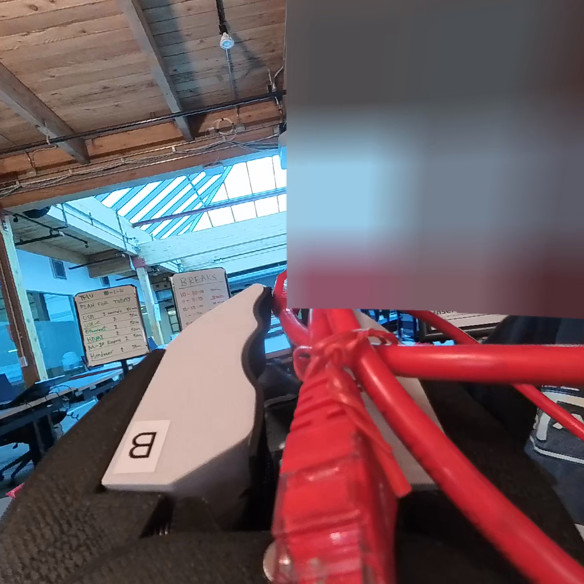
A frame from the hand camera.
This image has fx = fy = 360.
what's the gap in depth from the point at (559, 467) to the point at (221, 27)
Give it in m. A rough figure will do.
2.8

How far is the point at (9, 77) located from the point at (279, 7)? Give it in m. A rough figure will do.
2.3

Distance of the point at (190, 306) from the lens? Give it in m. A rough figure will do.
1.6

